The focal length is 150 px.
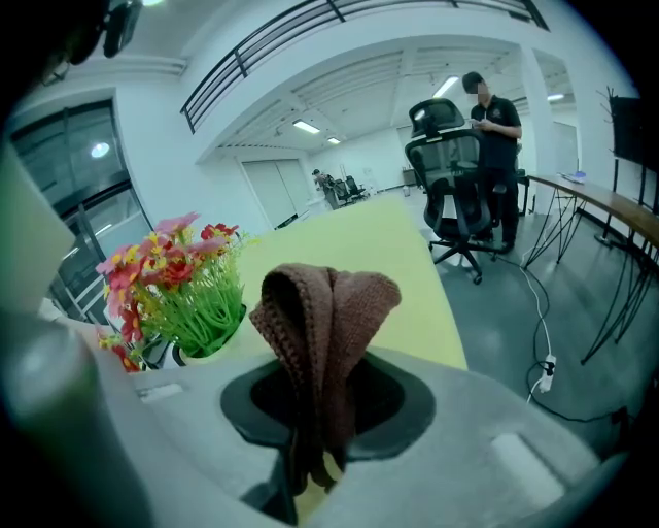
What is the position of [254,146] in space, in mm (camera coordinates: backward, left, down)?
(-3329, 2054, -3181)

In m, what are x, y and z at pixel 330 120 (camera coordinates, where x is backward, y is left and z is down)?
(-3.253, 0.039, -3.873)

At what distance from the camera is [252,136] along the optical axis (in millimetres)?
2713

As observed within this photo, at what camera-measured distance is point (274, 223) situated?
4.218 meters

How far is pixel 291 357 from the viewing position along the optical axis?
7.4 cm

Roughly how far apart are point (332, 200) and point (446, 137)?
461.2 cm

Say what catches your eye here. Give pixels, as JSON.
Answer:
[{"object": "black oval hollow", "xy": [396, 397]}]

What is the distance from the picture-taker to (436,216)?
0.992 metres

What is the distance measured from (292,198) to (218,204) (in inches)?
114.65

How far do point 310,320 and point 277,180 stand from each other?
211.15 inches

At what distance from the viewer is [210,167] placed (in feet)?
7.658

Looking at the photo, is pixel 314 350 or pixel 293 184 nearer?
pixel 314 350

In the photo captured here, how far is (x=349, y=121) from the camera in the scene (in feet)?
11.809

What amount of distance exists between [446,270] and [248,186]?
412.1cm

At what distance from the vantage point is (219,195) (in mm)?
2574

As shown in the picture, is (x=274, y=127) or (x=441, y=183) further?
(x=274, y=127)

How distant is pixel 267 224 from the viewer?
373.6cm
